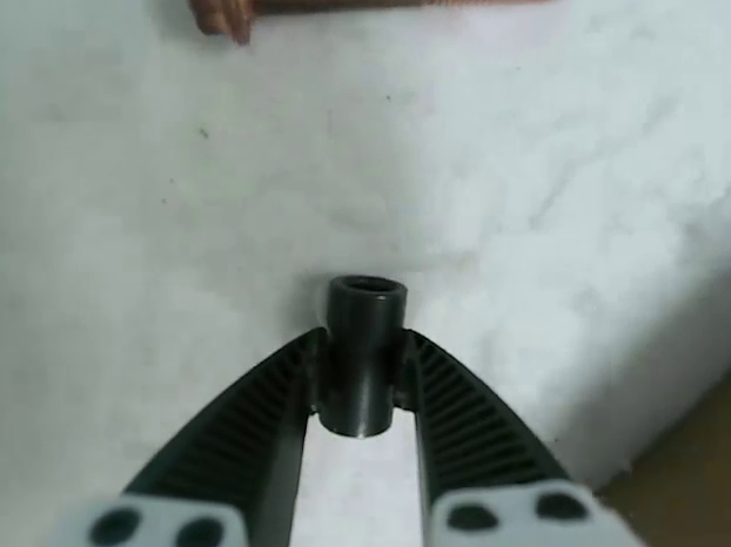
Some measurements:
nearer of the short black sleeve located at (364, 366) and pixel (277, 425) ... pixel (277, 425)
measured depth of pixel (65, 464) ... 157 mm
pixel (656, 55) distance from lens ... 130 mm
pixel (8, 213) → pixel (602, 188) length ... 153 mm
pixel (277, 425) to pixel (656, 55) dist ... 124 mm
pixel (602, 188) observed depth ... 140 mm
pixel (8, 213) range from camera ... 136 mm
